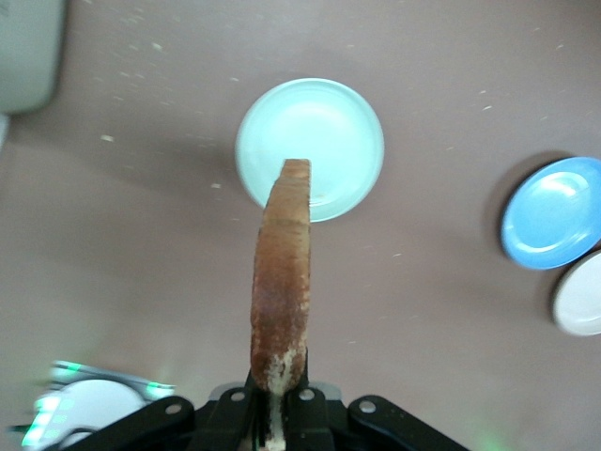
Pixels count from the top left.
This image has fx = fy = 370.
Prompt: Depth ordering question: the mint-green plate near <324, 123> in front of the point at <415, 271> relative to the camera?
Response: yep

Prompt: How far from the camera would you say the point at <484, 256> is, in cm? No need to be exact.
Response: It's 64 centimetres away.

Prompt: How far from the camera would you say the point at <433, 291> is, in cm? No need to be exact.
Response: About 66 centimetres from the camera.

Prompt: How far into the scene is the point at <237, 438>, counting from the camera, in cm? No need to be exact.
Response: The point at <237, 438> sits about 9 centimetres away.

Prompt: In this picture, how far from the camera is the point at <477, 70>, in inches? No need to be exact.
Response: The point at <477, 70> sits about 20 inches away.

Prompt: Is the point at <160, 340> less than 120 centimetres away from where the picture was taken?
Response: yep

